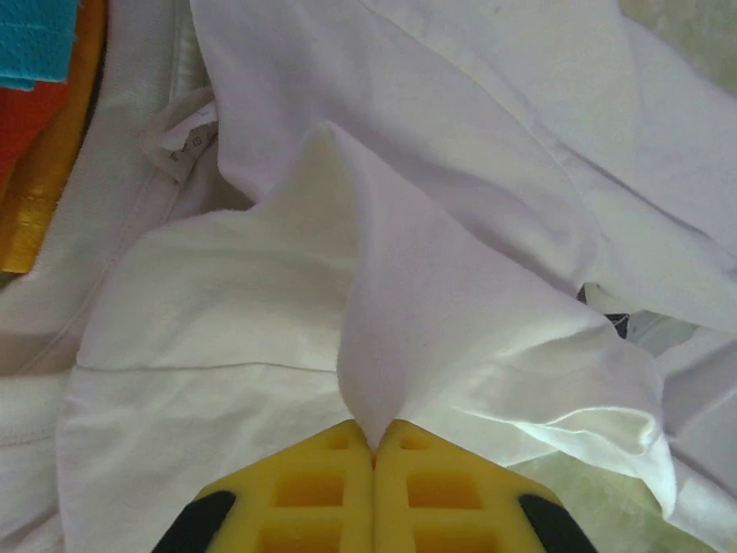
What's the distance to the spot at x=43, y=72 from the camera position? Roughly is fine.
Around 0.09 m
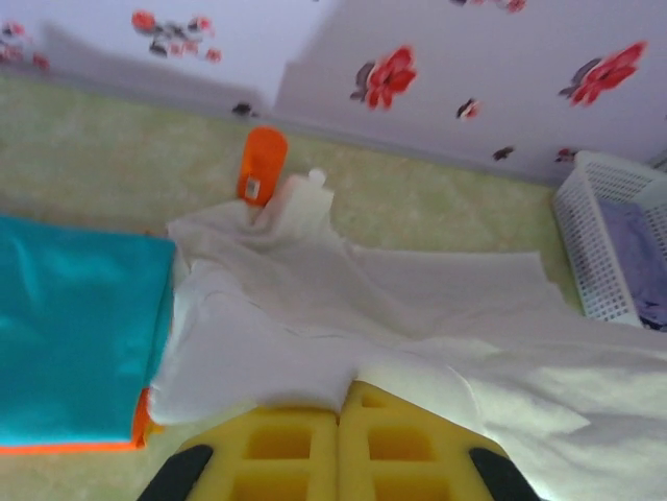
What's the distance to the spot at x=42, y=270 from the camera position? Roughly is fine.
Around 0.39 m
